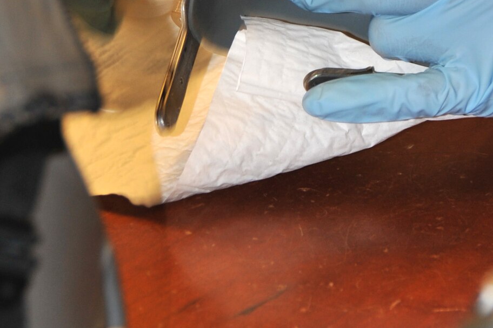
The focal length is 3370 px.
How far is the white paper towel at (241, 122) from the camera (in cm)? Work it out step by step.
Opposite edges: (70, 115), (415, 124)
Real span ≈ 13.7 cm
Span in pixels = √((415 − 70)² + (124 − 115)²) = 345 px
Distance from the camera = focal length × real span ÷ span in pixels = 3370 × 13.7 ÷ 345 = 133.8 cm
